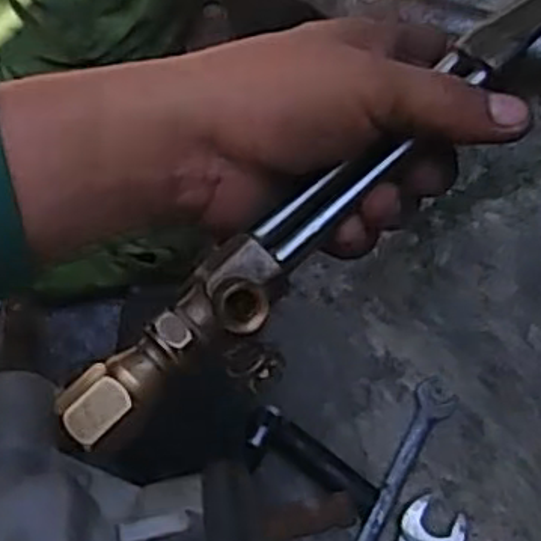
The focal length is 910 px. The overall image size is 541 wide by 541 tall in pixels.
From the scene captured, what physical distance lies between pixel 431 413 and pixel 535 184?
16.1 centimetres

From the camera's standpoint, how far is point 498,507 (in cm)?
50.9

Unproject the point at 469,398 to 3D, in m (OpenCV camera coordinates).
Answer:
(0.116, 0.075, 0.534)

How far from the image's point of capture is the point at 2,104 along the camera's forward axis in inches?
11.73

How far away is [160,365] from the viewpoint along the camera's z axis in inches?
12.37

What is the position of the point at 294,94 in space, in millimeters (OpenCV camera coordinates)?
(8, -59, 302)

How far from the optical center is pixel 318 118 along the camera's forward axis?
304 millimetres

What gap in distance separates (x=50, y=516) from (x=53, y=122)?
7.10 inches

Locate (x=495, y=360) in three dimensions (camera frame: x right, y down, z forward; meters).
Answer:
(0.129, 0.052, 0.530)

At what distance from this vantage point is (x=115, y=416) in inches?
11.93

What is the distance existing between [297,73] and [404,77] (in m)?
0.04

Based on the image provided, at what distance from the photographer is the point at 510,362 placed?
0.53 metres

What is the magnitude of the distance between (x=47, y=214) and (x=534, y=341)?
0.32 meters

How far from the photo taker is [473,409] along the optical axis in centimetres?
53.2

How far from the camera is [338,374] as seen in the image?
0.54 metres

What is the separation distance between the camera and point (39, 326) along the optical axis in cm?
53.8
